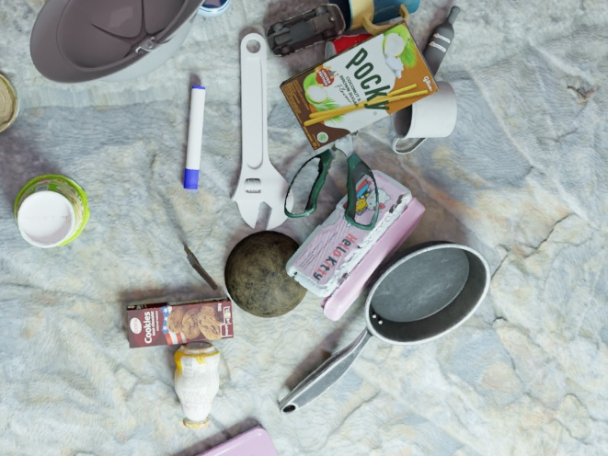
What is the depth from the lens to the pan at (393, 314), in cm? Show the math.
Edge pixels: (278, 402), (484, 297)
Actual span parallel to the image plane ≈ 32.2 cm
Span in the image = √((484 − 278)² + (402 − 297)²) = 231 px
Focal length ≈ 840 px
Depth = focal length × actual span / span in the image = 840 × 32.2 / 231 = 117.1 cm
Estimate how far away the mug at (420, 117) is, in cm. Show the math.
Edge pixels: (390, 147), (456, 99)
Actual span parallel to the image plane ≈ 11.5 cm
Span in the image = √((456 − 390)² + (147 − 99)²) = 82 px
Depth = focal length × actual span / span in the image = 840 × 11.5 / 82 = 117.8 cm
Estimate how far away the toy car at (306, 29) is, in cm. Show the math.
Edge pixels: (267, 43), (343, 16)
Actual span parallel to the image plane ≈ 11.1 cm
Span in the image = √((343 − 267)² + (43 − 16)²) = 81 px
Depth = focal length × actual span / span in the image = 840 × 11.1 / 81 = 115.1 cm
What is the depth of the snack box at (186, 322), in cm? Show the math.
Edge pixels: (125, 325), (232, 318)
Actual span parallel to the image plane ≈ 14.6 cm
Span in the image = √((232 − 125)² + (325 − 318)²) = 107 px
Depth = focal length × actual span / span in the image = 840 × 14.6 / 107 = 114.6 cm
